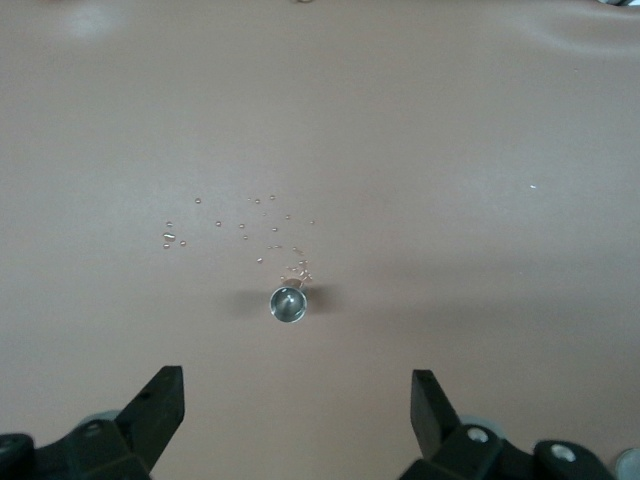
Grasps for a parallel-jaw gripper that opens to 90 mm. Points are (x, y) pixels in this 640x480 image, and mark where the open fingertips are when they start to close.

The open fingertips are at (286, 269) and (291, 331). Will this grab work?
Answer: Yes

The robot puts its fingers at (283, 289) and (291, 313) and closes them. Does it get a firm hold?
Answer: No

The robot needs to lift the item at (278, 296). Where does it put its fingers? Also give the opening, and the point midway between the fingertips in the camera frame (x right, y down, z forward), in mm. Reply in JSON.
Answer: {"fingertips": [[267, 291], [312, 309]], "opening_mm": 67, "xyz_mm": [-47, 78, 542]}

